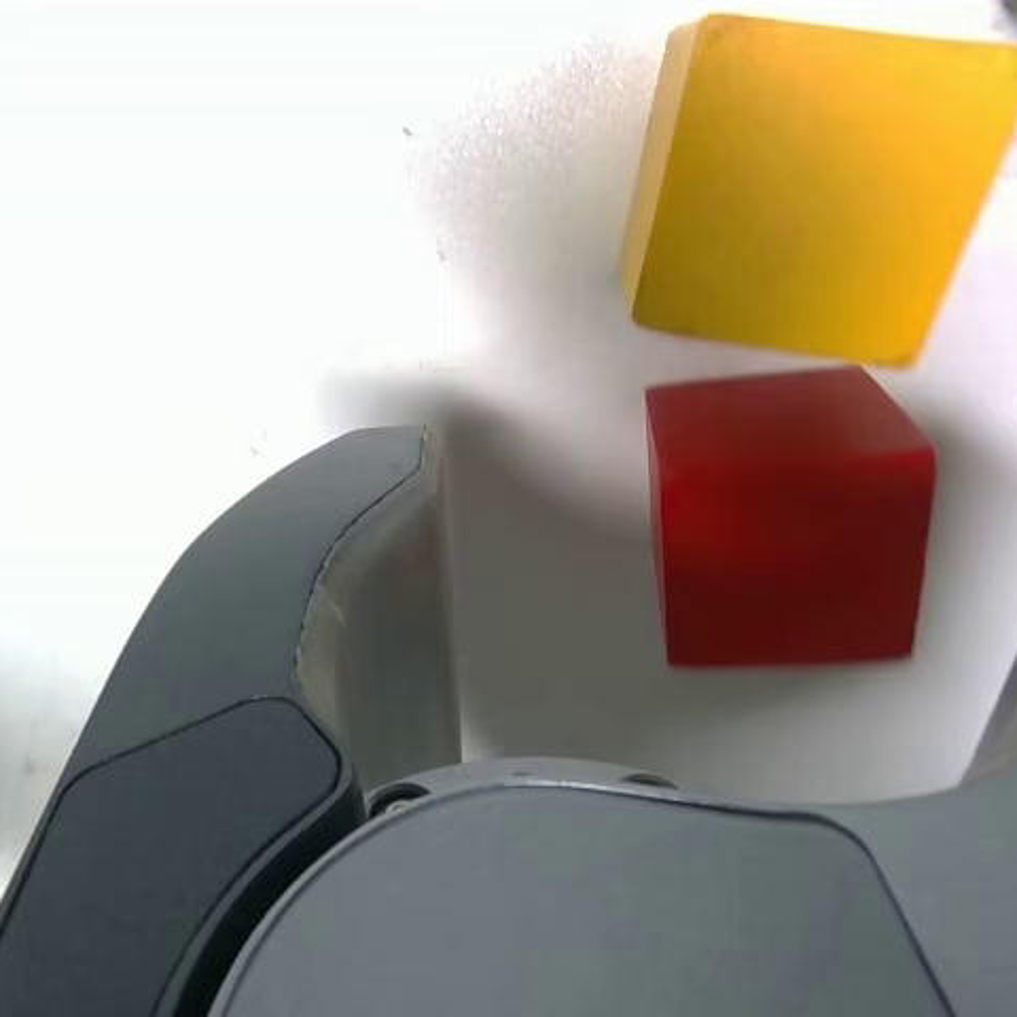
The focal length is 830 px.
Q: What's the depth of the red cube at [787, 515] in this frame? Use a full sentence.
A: The distance from the camera to the red cube at [787, 515] is 12.5cm.
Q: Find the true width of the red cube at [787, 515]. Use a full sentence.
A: The physical width of the red cube at [787, 515] comes out to 4.0cm.
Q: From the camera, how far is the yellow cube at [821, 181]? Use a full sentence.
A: The yellow cube at [821, 181] lies at roughly 10.5cm from the camera.
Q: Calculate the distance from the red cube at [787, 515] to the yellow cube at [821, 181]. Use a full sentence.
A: The actual distance between the red cube at [787, 515] and the yellow cube at [821, 181] is close to 4.8cm.
